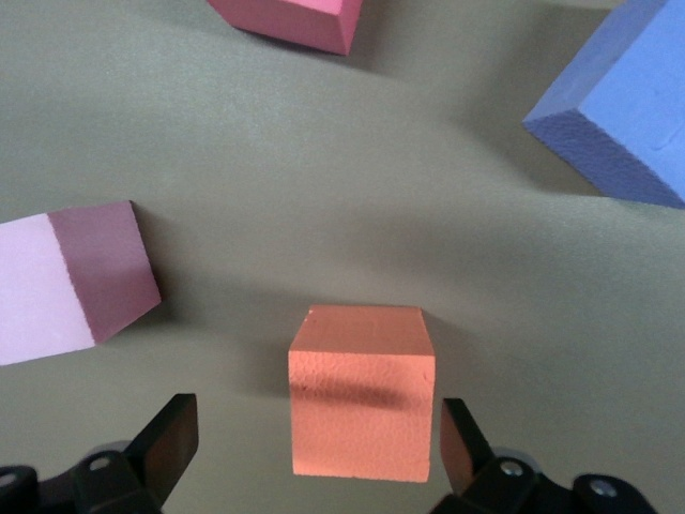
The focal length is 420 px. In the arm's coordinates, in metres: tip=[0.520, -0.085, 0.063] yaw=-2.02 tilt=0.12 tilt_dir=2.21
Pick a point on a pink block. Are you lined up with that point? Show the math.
Pink block: pixel (64, 293)
Spot straight below the gripper: (322, 406)
Offset right in the image ≈ -0.107 m
Offset up in the image ≈ 0.049 m
Image right, in the arm's axes = (cos(yaw), sin(yaw)) = (cos(-2.02), sin(-2.02)) = (-0.434, -0.901)
Image up, in the arm's axes = (-sin(yaw), cos(yaw)) = (0.901, -0.434)
Move = offset right * image right + offset up * image up = -0.107 * (-0.434, -0.901) + 0.049 * (0.901, -0.434) = (0.091, 0.075) m
New position = tip + move = (0.520, -0.085) + (0.091, 0.075) = (0.611, -0.010) m
Distance to move = sqrt(0.091^2 + 0.075^2) = 0.118 m
Lined up (within 0.02 m)? 0.118 >= 0.02, so no
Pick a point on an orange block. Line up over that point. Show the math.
Orange block: pixel (362, 405)
Spot straight below the gripper: (322, 406)
Offset right in the image ≈ 0.016 m
Offset up in the image ≈ 0.001 m
Image right, in the arm's axes = (cos(yaw), sin(yaw)) = (cos(-2.02), sin(-2.02)) = (-0.434, -0.901)
Image up, in the arm's axes = (-sin(yaw), cos(yaw)) = (0.901, -0.434)
Move = offset right * image right + offset up * image up = 0.016 * (-0.434, -0.901) + 0.001 * (0.901, -0.434) = (-0.006, -0.015) m
New position = tip + move = (0.520, -0.085) + (-0.006, -0.015) = (0.514, -0.100) m
Distance to move = sqrt((-0.006)^2 + (-0.015)^2) = 0.016 m
Already lined up (within 0.02 m)? 0.016 < 0.02, so yes
